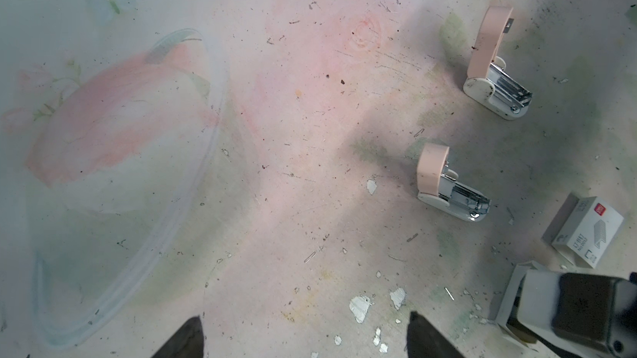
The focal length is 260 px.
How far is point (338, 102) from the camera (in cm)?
24.6
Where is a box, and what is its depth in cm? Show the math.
Location: (590, 228)
Edges: (570, 260), (607, 202)
Apparent span = √((607 − 570)² + (260 − 202)²) = 69 px
Actual span ≈ 6.0 cm
Distance from the camera = focal length × actual span / apparent span = 260 × 6.0 / 69 = 22.6 cm
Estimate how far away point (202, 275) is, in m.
0.219
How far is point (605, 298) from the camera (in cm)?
11.9
